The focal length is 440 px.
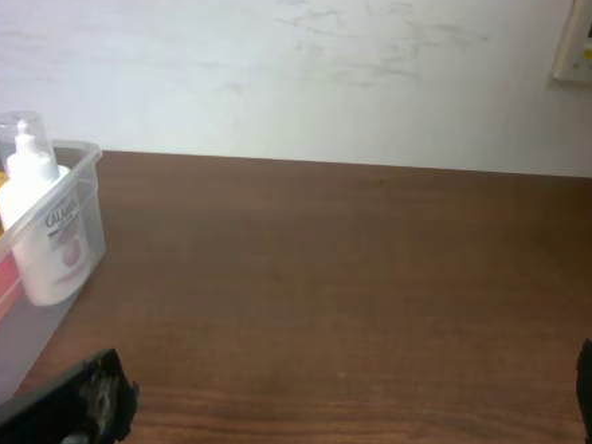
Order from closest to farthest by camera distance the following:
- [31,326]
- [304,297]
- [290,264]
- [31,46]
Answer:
1. [31,326]
2. [304,297]
3. [290,264]
4. [31,46]

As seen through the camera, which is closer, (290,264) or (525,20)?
(290,264)

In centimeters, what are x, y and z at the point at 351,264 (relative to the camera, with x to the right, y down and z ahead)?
(5.4, 4.1, 41.9)

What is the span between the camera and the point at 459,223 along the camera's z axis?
1.624 feet

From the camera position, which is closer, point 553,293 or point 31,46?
point 553,293

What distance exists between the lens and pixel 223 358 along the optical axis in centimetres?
31.9

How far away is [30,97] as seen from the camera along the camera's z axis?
605 mm

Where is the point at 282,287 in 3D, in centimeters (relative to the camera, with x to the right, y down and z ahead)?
(-1.1, 5.8, 38.9)

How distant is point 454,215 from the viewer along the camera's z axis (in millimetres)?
510

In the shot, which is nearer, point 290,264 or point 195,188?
point 290,264

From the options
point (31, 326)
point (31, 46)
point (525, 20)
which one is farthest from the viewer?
point (31, 46)

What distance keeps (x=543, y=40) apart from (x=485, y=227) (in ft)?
0.867

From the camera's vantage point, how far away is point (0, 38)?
1.862 ft

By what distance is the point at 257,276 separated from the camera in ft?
1.309

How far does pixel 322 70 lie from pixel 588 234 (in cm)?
38.5

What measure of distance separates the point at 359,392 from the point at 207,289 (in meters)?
0.160

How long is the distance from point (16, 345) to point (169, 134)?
39.0 cm

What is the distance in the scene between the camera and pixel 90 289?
1.246ft

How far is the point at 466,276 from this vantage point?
1.332ft

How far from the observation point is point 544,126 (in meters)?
0.590

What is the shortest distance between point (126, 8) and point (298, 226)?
0.344 meters

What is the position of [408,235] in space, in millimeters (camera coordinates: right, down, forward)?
(124, 15, 468)

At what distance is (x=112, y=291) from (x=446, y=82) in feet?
1.546
